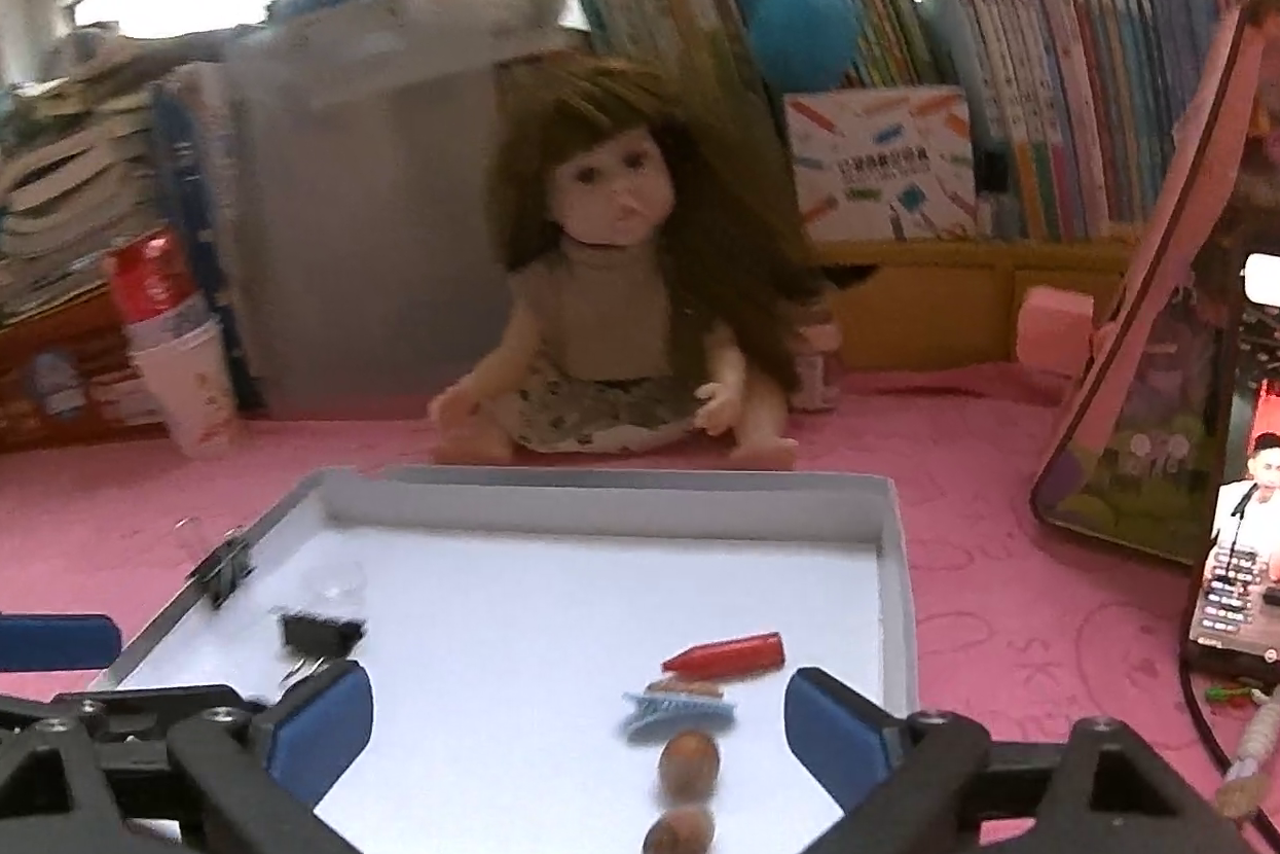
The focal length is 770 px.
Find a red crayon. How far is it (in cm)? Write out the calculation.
Position in the image: (724, 653)
Opposite edges: (663, 672), (785, 650)
Apparent size = √((785 − 663)² + (672 − 650)²) = 124 px
Real size ≈ 4.6 cm
Depth = focal length × real size ÷ apparent size = 770 × 4.6 ÷ 124 = 28.6 cm
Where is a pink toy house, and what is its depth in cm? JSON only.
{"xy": [1211, 328], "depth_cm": 22.4}
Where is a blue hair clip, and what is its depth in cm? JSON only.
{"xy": [677, 708], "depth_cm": 25.5}
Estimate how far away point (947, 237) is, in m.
0.434
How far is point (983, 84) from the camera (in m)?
0.389
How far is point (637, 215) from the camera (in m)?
0.387
